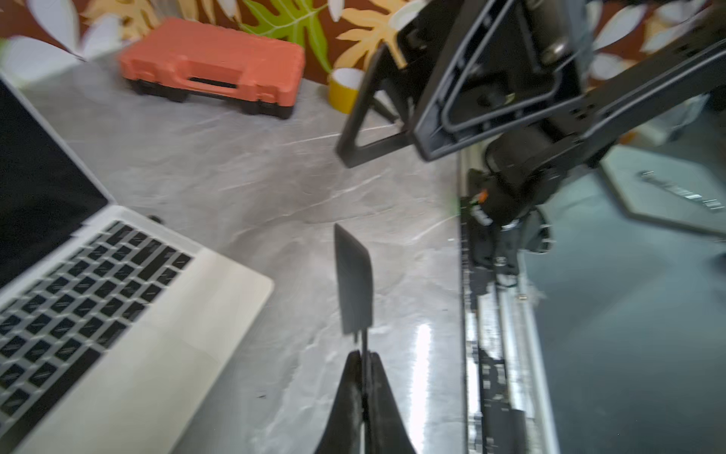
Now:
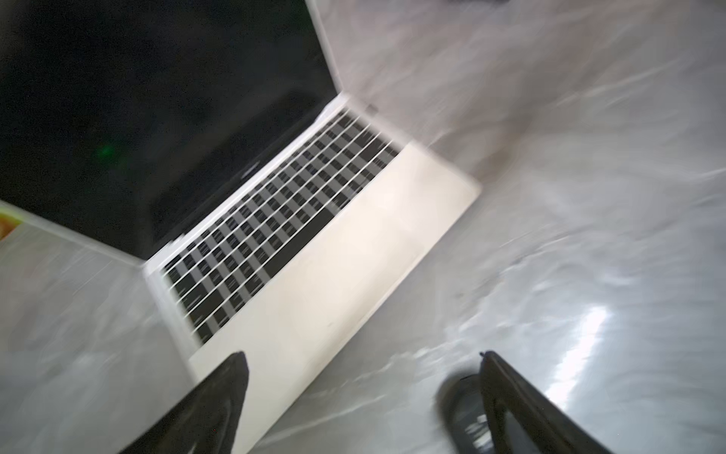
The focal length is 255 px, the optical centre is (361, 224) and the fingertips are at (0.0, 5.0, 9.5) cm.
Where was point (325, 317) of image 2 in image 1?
out of view
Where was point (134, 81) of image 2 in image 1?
out of view
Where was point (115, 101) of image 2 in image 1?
out of view
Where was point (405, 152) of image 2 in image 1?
[196, 262]
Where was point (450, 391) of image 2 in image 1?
out of view
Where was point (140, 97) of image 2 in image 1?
out of view
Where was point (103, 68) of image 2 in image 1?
out of view
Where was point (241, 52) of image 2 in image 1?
out of view
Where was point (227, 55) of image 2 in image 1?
out of view
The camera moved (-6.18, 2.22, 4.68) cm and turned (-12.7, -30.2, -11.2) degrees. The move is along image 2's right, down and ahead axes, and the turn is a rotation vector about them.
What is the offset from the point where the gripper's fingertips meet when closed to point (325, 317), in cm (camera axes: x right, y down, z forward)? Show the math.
Match in image 1: out of view, so can't triangulate
Estimated depth: about 23.0 cm
Right of the camera: about -3.2 cm
Down from the camera: about 7.9 cm
Offset = (right, down, depth) - fingertips = (-3.2, 7.9, 23.0) - (0.0, 5.0, 9.5) = (-3.2, 2.9, 13.5) cm
Would closing now pinch that exact spot? no
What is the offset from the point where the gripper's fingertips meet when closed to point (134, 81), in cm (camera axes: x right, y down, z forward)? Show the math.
Match in image 1: out of view, so can't triangulate
Estimated depth: about 20.4 cm
Right of the camera: about -18.2 cm
Down from the camera: about -10.8 cm
Offset = (right, down, depth) - fingertips = (-18.2, -10.8, 20.4) - (0.0, 5.0, 9.5) = (-18.2, -15.8, 10.9) cm
Would closing now pinch that exact spot? no
